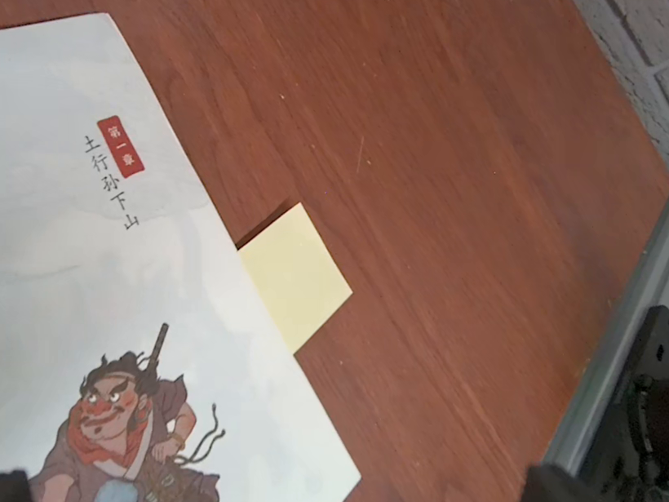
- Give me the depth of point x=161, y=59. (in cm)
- Approx. 23.9 centimetres
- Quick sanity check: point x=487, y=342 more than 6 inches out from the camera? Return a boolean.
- True
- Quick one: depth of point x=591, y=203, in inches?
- Approx. 18.0 inches
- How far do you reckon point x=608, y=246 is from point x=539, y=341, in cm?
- Approx. 13.3 centimetres
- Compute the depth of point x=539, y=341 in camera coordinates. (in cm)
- Approx. 37.8 centimetres
